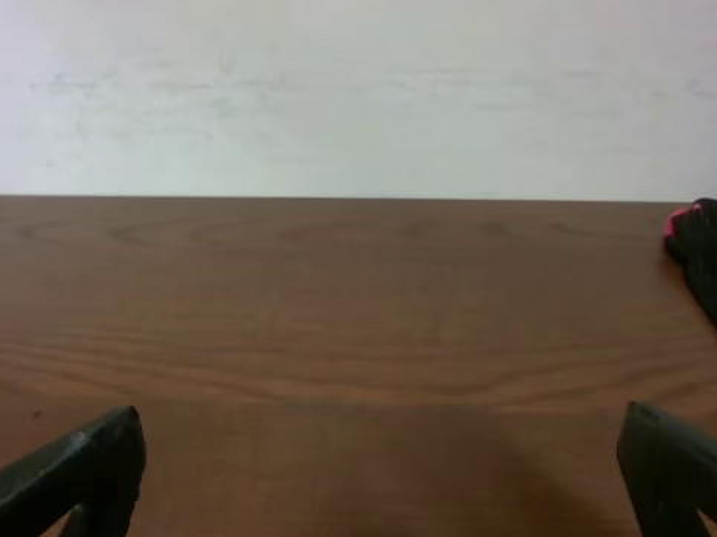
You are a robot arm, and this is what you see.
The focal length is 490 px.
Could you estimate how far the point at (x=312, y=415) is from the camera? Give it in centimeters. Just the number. 31.5
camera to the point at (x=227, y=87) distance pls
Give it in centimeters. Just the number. 55.9
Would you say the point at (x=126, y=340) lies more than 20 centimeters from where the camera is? yes
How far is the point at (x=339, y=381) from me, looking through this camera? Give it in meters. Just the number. 0.341
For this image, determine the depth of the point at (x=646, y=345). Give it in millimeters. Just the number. 361
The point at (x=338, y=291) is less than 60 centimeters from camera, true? yes
